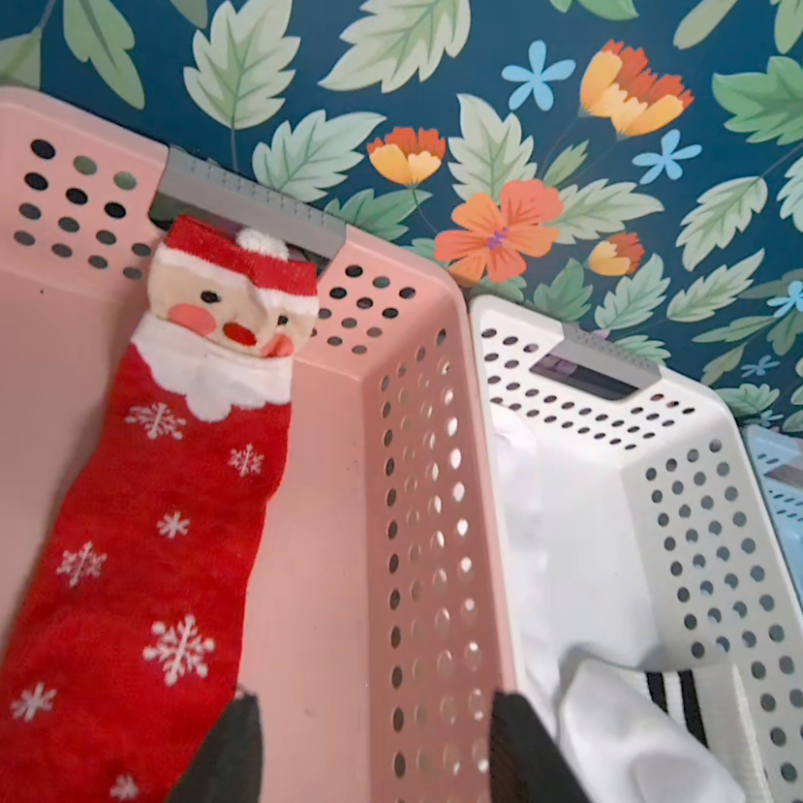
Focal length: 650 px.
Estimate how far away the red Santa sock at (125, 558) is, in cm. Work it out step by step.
Actual size ≈ 7.5 cm
Edge pixels: (52, 532), (244, 601)
Apparent size = √((244 − 52)² + (601 − 532)²) = 204 px
Distance from the camera = focal length × actual size / apparent size = 650 × 7.5 / 204 = 23.9 cm
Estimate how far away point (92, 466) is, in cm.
25.1
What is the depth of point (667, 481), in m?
0.425
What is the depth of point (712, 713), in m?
0.356
